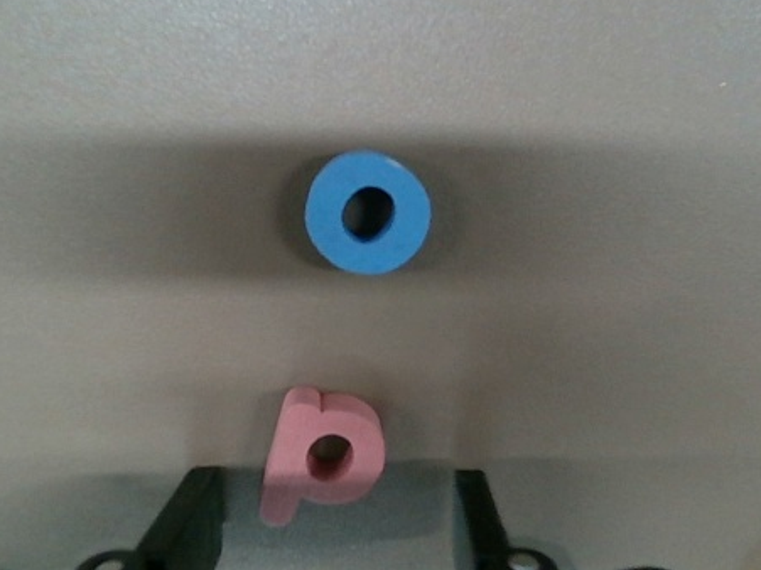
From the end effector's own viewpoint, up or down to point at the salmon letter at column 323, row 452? up
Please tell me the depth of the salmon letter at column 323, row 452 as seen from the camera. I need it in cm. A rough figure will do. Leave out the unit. 15
